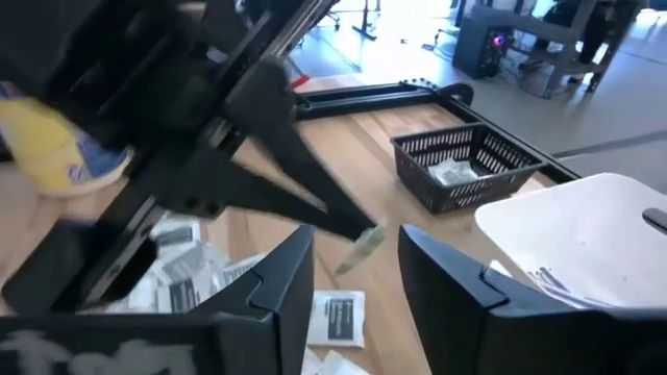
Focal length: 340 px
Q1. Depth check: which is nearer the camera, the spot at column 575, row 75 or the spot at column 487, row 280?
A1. The spot at column 487, row 280

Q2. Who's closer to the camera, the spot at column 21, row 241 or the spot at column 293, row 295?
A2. The spot at column 293, row 295

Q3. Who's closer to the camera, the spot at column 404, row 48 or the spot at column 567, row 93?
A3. The spot at column 567, row 93

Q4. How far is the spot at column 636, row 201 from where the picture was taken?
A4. ~32.4cm

